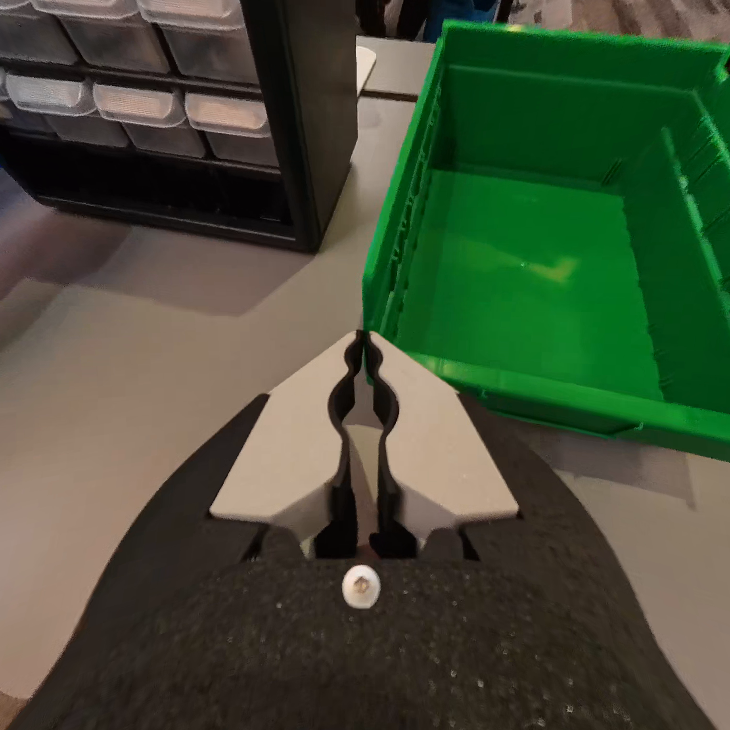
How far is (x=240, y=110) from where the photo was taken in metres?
0.19

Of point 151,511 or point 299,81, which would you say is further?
point 299,81

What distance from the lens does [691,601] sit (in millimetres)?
161

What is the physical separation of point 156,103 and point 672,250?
0.36 m

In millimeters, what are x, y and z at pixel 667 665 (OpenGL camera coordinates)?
(42, -42, -44)

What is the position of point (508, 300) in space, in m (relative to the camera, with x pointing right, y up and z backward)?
(0.114, 0.050, -0.252)

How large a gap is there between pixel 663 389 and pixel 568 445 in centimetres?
8.0

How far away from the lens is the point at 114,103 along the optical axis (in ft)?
0.65

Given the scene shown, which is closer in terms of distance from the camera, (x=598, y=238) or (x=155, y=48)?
(x=155, y=48)

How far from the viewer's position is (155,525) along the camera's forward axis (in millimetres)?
62

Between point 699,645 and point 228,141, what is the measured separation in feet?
1.27

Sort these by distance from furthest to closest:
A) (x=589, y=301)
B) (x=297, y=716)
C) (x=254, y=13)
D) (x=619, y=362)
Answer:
(x=589, y=301) → (x=619, y=362) → (x=254, y=13) → (x=297, y=716)

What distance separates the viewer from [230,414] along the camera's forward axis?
211mm

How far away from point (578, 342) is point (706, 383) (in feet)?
0.23

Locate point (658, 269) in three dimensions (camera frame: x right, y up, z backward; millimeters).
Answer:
(223, 72, -242)

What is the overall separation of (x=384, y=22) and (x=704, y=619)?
7.894 feet

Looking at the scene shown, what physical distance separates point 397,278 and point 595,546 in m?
0.17

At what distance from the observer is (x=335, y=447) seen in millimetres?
78

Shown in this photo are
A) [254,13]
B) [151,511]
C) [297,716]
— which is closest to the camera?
[297,716]

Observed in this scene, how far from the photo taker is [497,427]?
84mm

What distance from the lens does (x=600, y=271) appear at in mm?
265

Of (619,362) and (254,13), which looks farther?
(619,362)

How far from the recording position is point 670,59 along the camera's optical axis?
24.2cm
